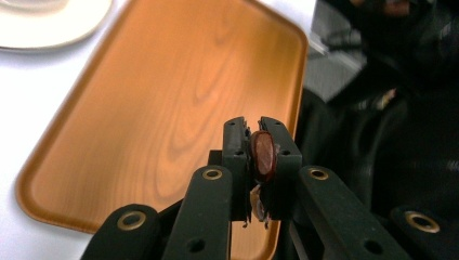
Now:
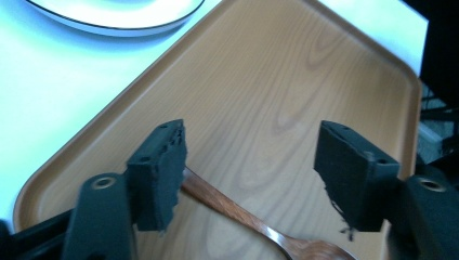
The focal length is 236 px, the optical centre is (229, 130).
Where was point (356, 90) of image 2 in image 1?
[257, 55]
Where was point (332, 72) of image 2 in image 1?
[237, 42]
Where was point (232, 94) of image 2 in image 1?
[156, 80]
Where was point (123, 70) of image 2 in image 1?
[61, 78]
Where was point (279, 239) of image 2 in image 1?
hidden
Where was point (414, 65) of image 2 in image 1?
[305, 22]
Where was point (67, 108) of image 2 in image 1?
[25, 120]
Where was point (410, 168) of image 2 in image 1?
[296, 109]
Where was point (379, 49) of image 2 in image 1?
[275, 14]
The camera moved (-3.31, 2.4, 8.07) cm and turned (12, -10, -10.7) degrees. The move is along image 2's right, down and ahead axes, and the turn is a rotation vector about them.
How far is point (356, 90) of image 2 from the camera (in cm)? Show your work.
Match in image 1: (257, 55)
Lens distortion: small
With the camera's turn undone = (257, 55) rotated by (-12, 10, 10.7) degrees = (307, 115)
Shift in x = 307 − 356 = -49 px
Pixels from centre = 307 − 229 = 78 px
Depth = (focal length × move right − pixels from centre × move ahead) ÷ shift = (236 × (-3.31) − 78 × 8.07) ÷ (-49) = (-781.16 − 629.46) ÷ (-49) = -1410.62 ÷ (-49) = 28.8 cm
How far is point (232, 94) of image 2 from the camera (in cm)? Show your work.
Match in image 1: (156, 80)
Lens distortion: small
With the camera's turn undone = (156, 80) rotated by (-12, 10, 10.7) degrees = (206, 123)
Shift in y = 123 − 94 = 29 px
Pixels from centre = 123 − 130 = -7 px
Depth = (focal length × move down − pixels from centre × move ahead) ÷ shift = (236 × 2.4 − (-7) × 8.07) ÷ 29 = (566.4 − (-56.49)) ÷ 29 = 622.89 ÷ 29 = 21.5 cm
